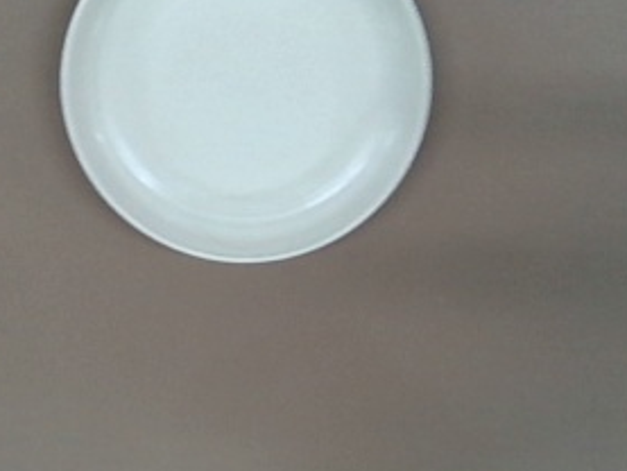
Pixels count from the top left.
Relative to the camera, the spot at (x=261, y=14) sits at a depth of 474 mm.
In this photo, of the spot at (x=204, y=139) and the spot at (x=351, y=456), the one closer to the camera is the spot at (x=204, y=139).
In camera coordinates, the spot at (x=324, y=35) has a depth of 480 mm.
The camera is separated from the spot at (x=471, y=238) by 536 mm.
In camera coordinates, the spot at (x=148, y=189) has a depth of 499 mm.
